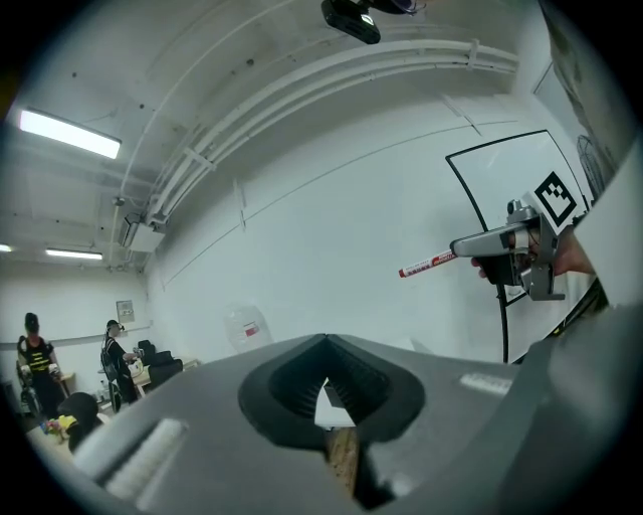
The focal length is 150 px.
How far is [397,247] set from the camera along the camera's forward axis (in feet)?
3.129

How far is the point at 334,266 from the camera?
1081 millimetres

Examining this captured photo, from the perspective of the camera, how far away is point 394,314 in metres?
0.932

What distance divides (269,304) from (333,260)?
66.8 centimetres

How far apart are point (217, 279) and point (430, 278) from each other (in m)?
1.939

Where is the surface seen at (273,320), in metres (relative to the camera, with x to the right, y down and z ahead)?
(-0.421, 0.538, 1.209)

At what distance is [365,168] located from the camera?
1.048 meters

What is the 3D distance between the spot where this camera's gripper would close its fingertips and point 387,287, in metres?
0.960

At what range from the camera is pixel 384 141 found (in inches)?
39.83

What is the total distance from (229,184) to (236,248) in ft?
2.598

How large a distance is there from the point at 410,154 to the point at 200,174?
6.305 ft

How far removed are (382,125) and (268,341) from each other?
2.148 m

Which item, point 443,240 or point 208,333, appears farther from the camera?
point 208,333

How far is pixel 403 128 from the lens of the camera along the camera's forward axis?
96.5 cm

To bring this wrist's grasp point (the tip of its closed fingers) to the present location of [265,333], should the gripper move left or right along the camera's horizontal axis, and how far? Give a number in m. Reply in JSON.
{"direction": "left", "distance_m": 0.512}

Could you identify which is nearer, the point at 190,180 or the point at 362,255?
the point at 362,255

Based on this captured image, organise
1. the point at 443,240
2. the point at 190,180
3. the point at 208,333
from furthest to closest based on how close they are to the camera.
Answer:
1. the point at 208,333
2. the point at 190,180
3. the point at 443,240

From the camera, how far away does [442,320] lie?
2.696 ft

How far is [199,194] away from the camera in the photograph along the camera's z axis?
1667 mm

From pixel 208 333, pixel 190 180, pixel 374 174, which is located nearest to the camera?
pixel 374 174

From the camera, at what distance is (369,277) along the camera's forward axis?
1002 mm

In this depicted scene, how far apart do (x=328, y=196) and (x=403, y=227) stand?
1.967 feet

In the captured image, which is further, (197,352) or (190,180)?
(197,352)

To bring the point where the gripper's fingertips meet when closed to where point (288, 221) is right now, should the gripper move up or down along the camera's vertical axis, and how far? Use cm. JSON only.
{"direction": "up", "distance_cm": 34.9}

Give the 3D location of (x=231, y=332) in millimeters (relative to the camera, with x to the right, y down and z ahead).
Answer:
(-720, 590, 1018)

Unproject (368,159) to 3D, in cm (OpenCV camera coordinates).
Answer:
(35.4, -77.2, 104.4)

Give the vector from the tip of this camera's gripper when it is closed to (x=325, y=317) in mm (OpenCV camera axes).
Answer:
(7, 390, 970)
